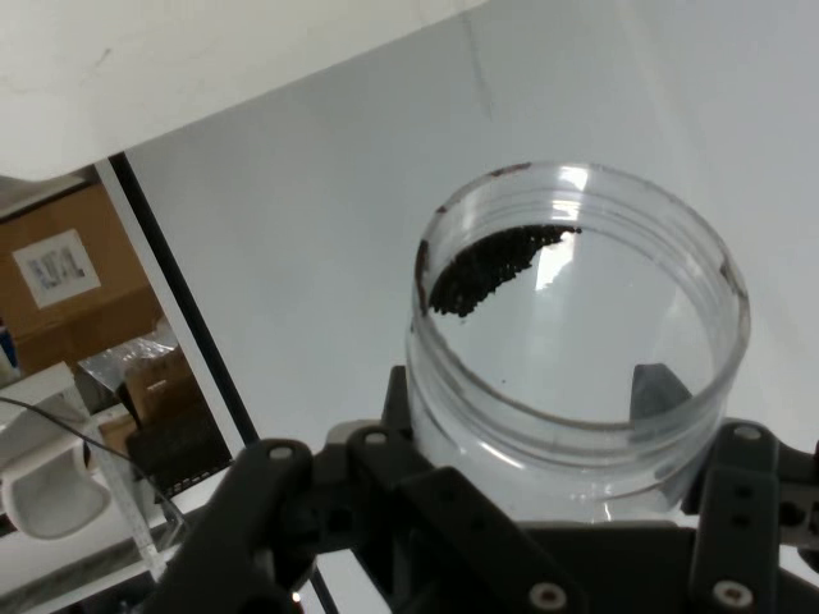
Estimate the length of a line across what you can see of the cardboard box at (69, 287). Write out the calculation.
Actual size: about 22.5 cm
Endpoints: (37, 209), (96, 352)
Apparent size = sqrt((96 - 37)^2 + (352 - 209)^2) = 155 px
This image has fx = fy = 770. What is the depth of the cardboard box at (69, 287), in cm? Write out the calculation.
Distance from the camera = focal length * actual size / apparent size = 770 * 22.5 / 155 = 111.8 cm
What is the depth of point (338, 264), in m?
1.04
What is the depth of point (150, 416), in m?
1.44
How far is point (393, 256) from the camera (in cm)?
103.9
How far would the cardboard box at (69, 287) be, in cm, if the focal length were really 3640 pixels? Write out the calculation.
Distance from the camera = focal length * actual size / apparent size = 3640 * 22.5 / 155 = 528.4 cm
